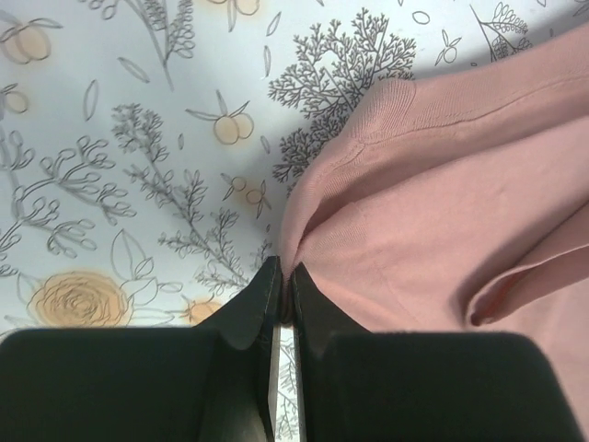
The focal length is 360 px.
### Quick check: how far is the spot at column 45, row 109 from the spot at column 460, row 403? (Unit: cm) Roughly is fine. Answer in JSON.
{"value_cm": 14}

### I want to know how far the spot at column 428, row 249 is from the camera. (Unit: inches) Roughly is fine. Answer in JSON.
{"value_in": 7}

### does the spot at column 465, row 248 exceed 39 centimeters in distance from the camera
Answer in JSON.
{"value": false}

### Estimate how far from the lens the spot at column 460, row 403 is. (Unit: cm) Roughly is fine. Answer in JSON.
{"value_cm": 3}

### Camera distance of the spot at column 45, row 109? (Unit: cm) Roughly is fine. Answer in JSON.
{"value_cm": 12}

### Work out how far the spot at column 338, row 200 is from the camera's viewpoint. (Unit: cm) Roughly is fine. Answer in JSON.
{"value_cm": 15}

